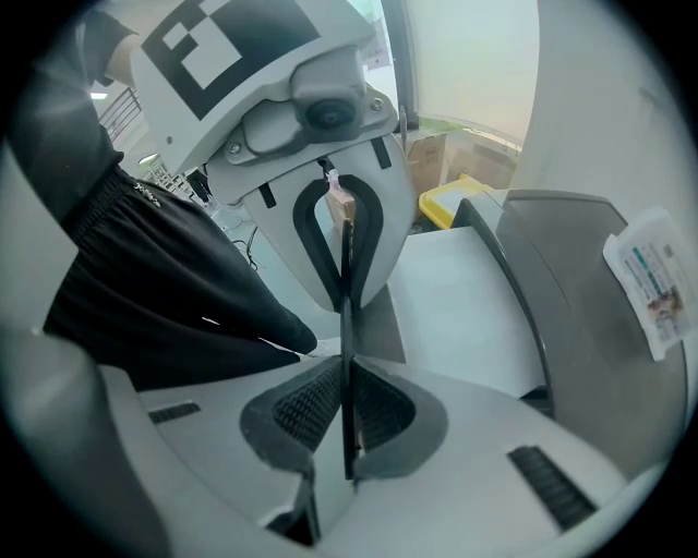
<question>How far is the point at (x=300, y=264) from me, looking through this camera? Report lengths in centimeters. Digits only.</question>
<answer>10.9</answer>
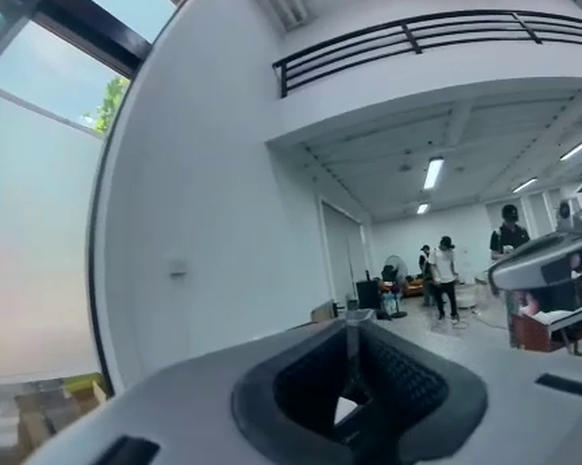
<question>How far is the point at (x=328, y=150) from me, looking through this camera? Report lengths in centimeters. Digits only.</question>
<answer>249.6</answer>
